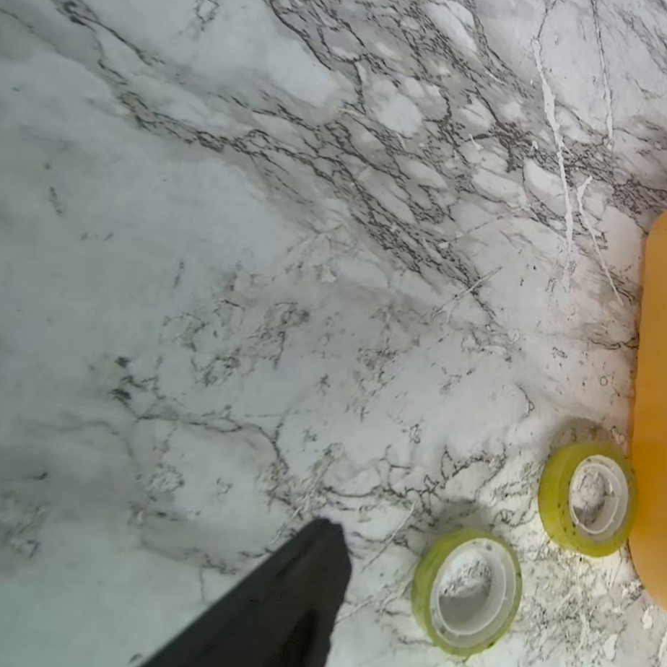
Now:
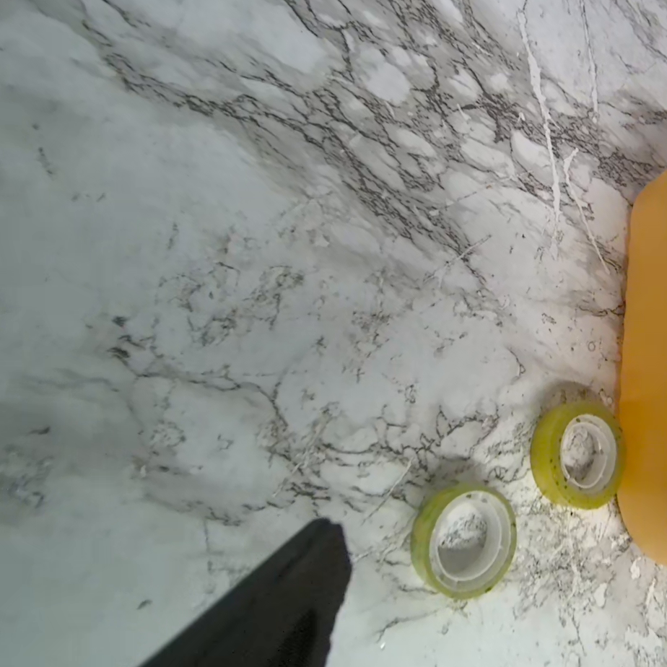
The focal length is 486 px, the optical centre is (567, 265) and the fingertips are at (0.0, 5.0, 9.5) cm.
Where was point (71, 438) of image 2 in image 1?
[68, 484]
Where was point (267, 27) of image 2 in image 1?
[280, 61]
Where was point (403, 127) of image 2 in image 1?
[414, 158]
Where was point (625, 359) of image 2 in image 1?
[638, 394]
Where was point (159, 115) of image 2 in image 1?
[171, 152]
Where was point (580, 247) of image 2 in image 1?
[593, 278]
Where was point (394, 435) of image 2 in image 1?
[397, 477]
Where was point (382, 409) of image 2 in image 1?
[386, 450]
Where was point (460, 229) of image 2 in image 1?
[470, 261]
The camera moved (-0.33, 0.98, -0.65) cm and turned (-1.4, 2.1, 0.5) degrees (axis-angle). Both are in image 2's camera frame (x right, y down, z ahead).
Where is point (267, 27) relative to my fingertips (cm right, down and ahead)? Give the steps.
In image 1: (280, 61)
Lens distortion: small, but non-square pixels can throw off triangulation
Estimated depth ≈ 21.2 cm
Right of the camera ≈ -13.2 cm
Down from the camera ≈ -9.8 cm
From the fingertips = (right, down, depth) − fingertips = (-13.2, -9.8, 21.2) − (0.0, 5.0, 9.5) = (-13.2, -14.8, 11.7) cm
Would closing now pinch that exact spot? no
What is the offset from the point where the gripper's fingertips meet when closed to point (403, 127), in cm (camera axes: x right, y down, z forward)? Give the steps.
In image 1: (414, 158)
Lens distortion: small, but non-square pixels can throw off triangulation
Estimated depth ≈ 23.9 cm
Right of the camera ≈ -8.1 cm
Down from the camera ≈ -6.4 cm
From the fingertips = (right, down, depth) − fingertips = (-8.1, -6.4, 23.9) − (0.0, 5.0, 9.5) = (-8.1, -11.4, 14.4) cm
Would closing now pinch that exact spot? no
